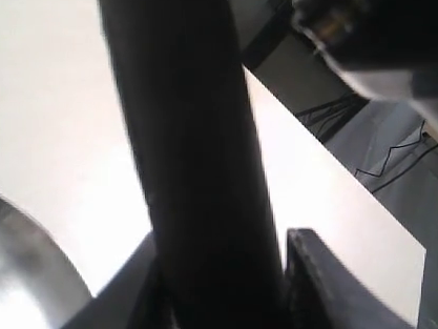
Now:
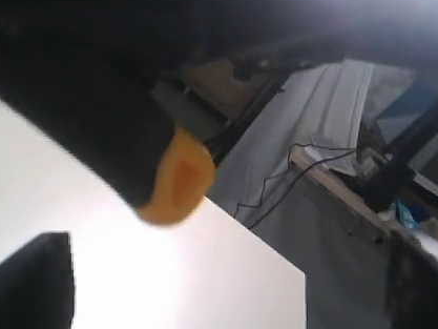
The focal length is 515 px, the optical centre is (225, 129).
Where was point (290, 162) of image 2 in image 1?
[423, 133]
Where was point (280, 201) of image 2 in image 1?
[404, 174]
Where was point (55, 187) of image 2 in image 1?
hidden
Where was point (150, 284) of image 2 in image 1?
hidden
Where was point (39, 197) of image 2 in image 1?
hidden
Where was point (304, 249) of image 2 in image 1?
[423, 229]
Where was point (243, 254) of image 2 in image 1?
[356, 212]
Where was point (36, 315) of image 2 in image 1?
on the gripper
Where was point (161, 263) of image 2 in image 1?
hidden
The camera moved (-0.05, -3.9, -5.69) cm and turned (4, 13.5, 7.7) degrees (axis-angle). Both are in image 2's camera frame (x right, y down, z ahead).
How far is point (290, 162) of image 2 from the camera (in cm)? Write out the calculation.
In image 1: (423, 133)
Lens distortion: small
Without the rotation = (423, 133) rotated by (-4, -13.5, -7.7) degrees = (295, 151)
Shift in y = 151 - 162 = -11 px
Pixels from centre = 151 - 129 = 22 px
Depth = (focal length * move down - pixels from centre * move ahead) / shift = (515 * (-3.9) - 22 * (-5.69)) / (-11) = (-2008.5 - (-125.18)) / (-11) = -1883.32 / (-11) = 171.2 cm
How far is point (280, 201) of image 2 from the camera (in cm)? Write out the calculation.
In image 1: (404, 174)
Lens distortion: small
Without the rotation = (404, 174) rotated by (-4, -13.5, -7.7) degrees = (284, 192)
Shift in y = 192 - 201 = -9 px, too small to triangulate
Estimated depth ~ 173.6 cm
